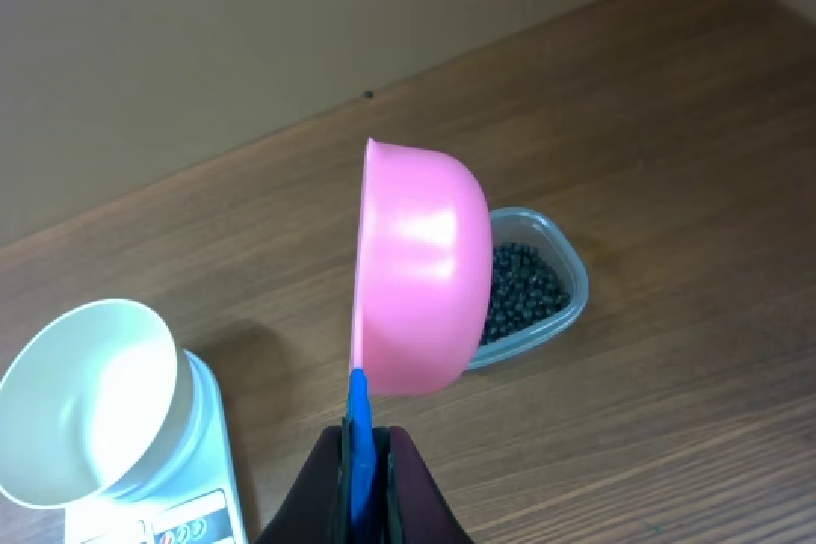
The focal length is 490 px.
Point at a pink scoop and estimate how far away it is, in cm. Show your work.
Position in the image: (423, 271)
Opposite edges: (356, 265), (490, 274)
Size in pixels = √((490 − 356)² + (274 − 265)²) = 134 px
True size ≈ 3.1 cm
Depth = focal length × true size / size in pixels = 490 × 3.1 / 134 = 11.3 cm
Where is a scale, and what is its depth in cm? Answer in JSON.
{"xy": [188, 511], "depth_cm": 40.2}
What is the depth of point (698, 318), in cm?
41.3
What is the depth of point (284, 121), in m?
0.638
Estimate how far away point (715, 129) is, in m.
0.503
